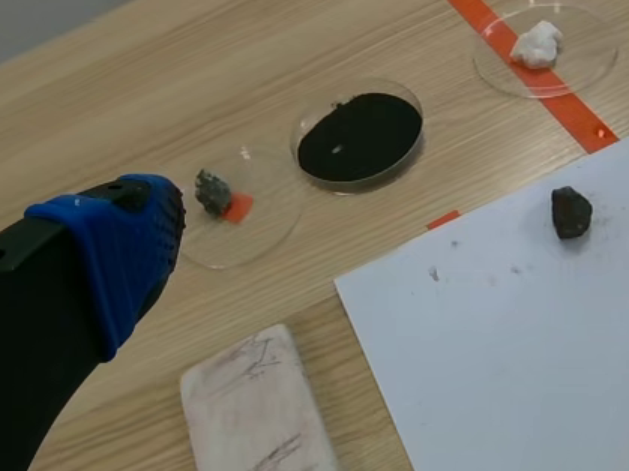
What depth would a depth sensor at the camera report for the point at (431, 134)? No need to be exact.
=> approx. 37 centimeters
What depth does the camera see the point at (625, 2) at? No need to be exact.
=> approx. 38 centimeters
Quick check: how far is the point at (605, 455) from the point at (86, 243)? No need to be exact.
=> approx. 24 centimeters
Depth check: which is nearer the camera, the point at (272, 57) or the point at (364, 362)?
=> the point at (364, 362)
